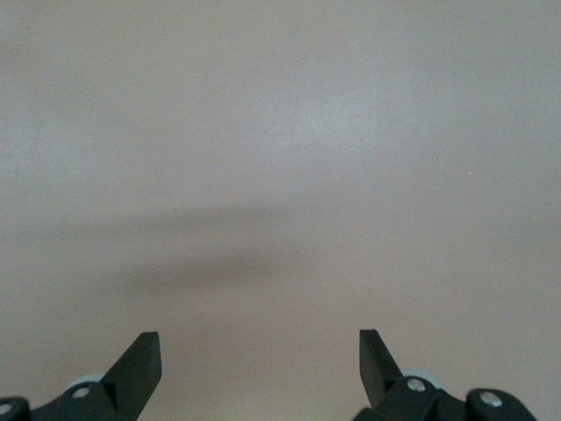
Is the spot at (x=408, y=276) nearer to the camera than the spot at (x=393, y=363), or the other way round? The spot at (x=393, y=363)
Depth of the spot at (x=84, y=38) from the viewer? No need to be exact. 56 cm
How far from the spot at (x=313, y=37) is the spot at (x=393, y=363)? No need to be exact. 56 cm
Estimate the distance between the camera and the spot at (x=442, y=204). No need to be exact. 61 cm
Let me know the depth of the spot at (x=450, y=217). No need to be exact. 61 cm
